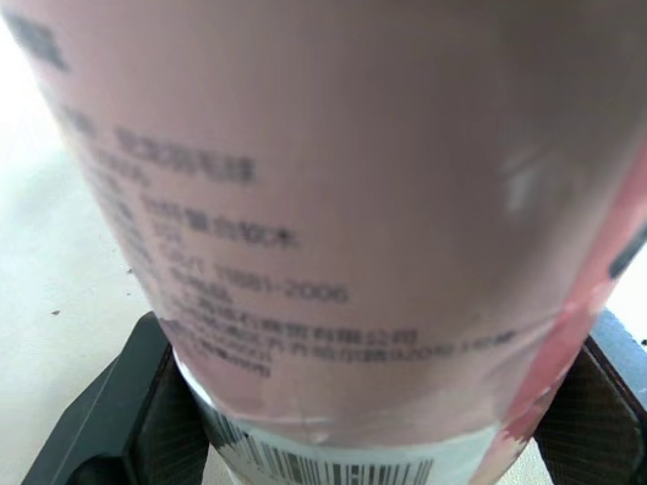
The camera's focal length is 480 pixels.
The z-distance from the camera to pixel 138,95 is 4 cm.
From the viewpoint of this photo, pixel 467,211 is 4 cm away.
Pixel 628,353 and pixel 16,308 differ in depth, and the closer of them is pixel 628,353.
The camera sees pixel 251,259 at a depth of 5 cm.
The real-world distance between pixel 628,353 and pixel 198,238 is approximately 6 cm.
